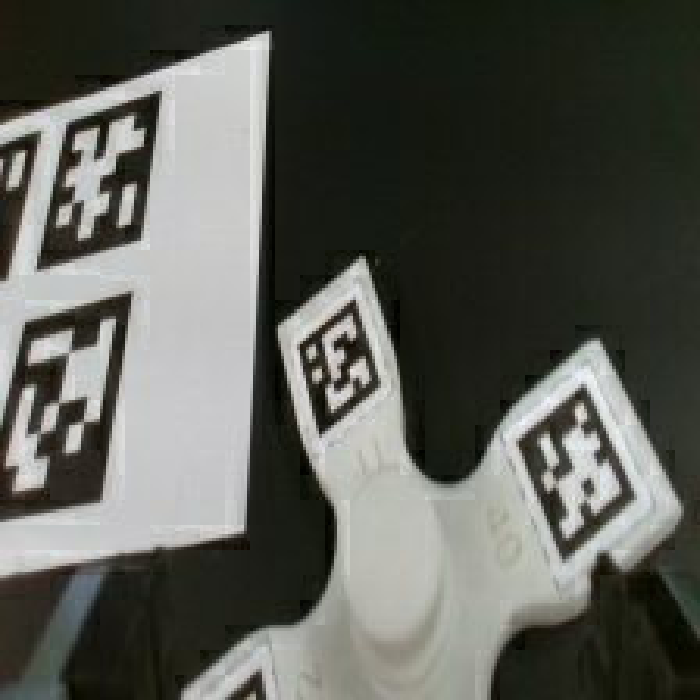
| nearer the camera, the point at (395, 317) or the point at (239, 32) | the point at (395, 317) |
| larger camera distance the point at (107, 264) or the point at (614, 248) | the point at (107, 264) |
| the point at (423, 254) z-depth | 16.5 cm |
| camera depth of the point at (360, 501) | 10.1 cm |
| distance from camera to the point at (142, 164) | 20.8 cm |
